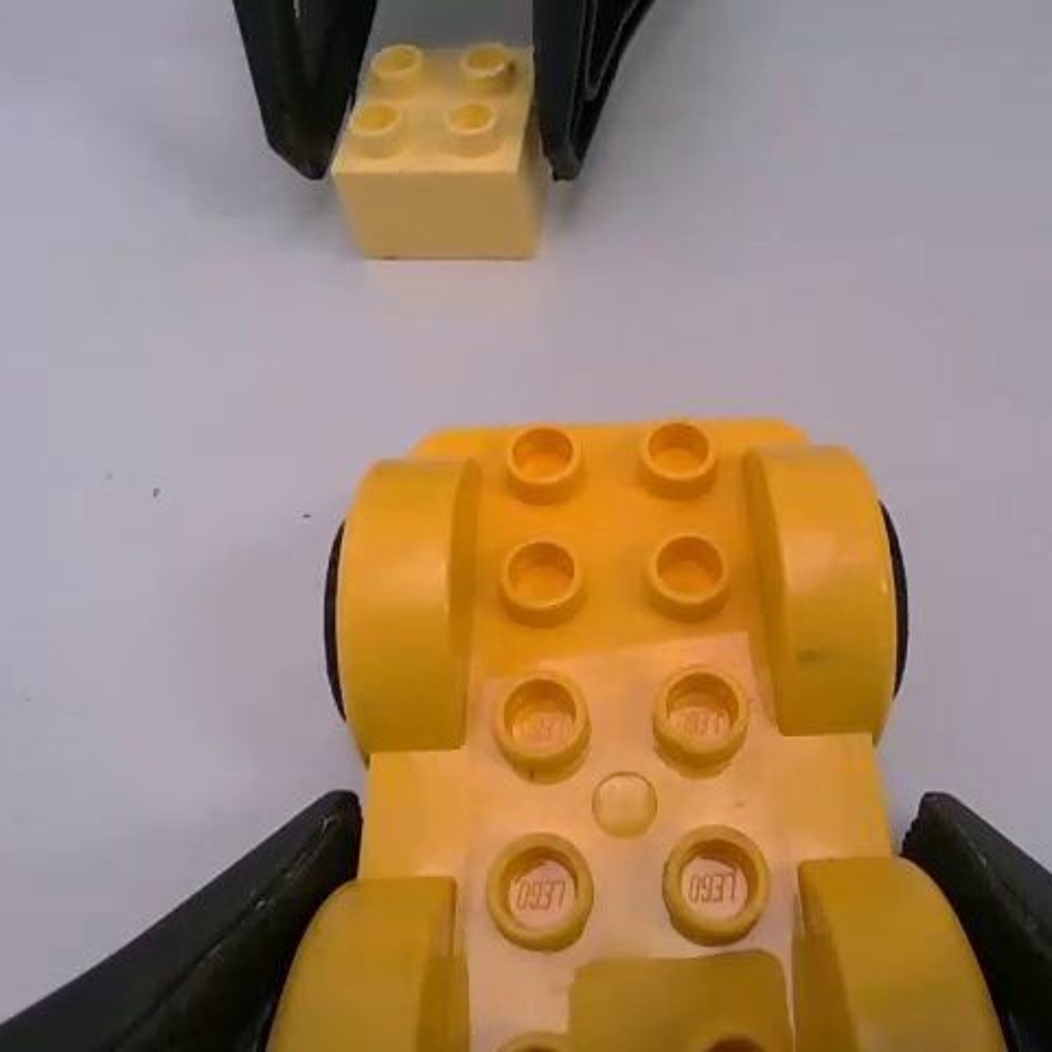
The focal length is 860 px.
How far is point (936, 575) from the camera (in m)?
0.12
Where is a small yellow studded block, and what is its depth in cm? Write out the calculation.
Position in the image: (437, 169)
Endpoints: (438, 51), (438, 257)
Apparent size = 257 - 51 = 206 px
True size ≈ 3.6 cm
Depth = focal length × true size / apparent size = 860 × 3.6 / 206 = 15.0 cm
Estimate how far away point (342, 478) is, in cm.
13.5
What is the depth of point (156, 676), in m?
0.12
